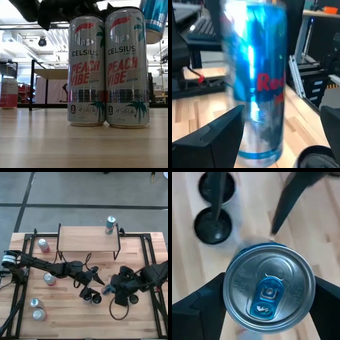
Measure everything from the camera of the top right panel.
Exercise: find the lateral displacement from the fingertips to the blue can at x=257, y=88. Give it in centimeters. A rough figure will do. Answer in a sentence. Answer: To be in line with the blue can at x=257, y=88, the fingertips should slide 2cm to the left.
What's the distance to the blue can at x=257, y=88 from the camera position (centimeters)? A rough figure will do. Answer in a sentence. Answer: The picture puts the blue can at x=257, y=88 at a depth of 11cm.
